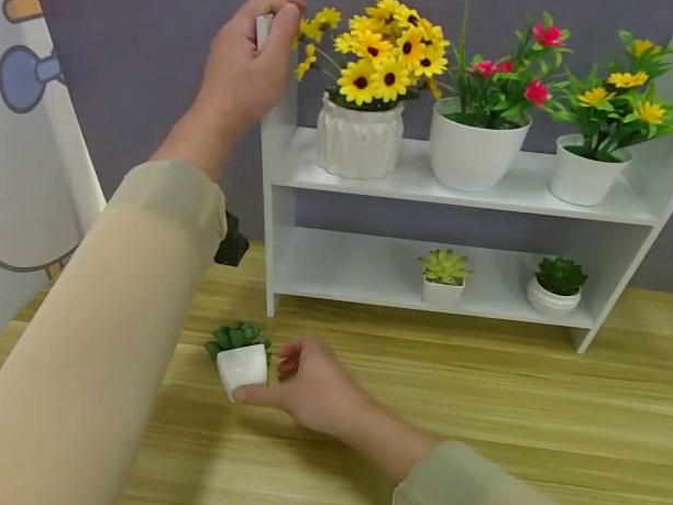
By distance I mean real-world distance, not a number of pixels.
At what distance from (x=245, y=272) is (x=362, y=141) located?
320mm

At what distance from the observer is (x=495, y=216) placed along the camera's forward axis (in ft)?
2.281

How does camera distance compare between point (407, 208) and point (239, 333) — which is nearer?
point (239, 333)

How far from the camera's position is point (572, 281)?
583 millimetres

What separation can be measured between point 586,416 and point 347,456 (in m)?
0.268

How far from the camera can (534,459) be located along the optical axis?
48.6 centimetres

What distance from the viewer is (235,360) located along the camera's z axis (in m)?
0.534

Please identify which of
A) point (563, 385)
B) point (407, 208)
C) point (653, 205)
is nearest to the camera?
point (653, 205)

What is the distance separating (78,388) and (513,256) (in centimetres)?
58.6

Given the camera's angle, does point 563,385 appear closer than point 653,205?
No

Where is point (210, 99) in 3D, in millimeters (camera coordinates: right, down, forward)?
(-102, -138, 403)

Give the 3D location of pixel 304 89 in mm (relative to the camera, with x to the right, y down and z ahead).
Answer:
(-40, -224, 612)

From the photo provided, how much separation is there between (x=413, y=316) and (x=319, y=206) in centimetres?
21.6

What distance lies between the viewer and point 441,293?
0.592 metres

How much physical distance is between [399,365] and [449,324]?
0.100 m

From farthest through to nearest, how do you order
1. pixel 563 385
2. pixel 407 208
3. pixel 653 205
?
pixel 407 208, pixel 563 385, pixel 653 205

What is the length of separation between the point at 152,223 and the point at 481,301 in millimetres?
425

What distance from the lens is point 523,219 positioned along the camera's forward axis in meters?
0.696

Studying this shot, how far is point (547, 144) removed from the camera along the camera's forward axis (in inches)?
20.00

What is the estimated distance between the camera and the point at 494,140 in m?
0.487

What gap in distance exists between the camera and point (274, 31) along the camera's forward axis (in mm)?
415

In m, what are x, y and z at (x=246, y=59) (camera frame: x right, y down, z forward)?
(-0.074, -0.177, 0.406)
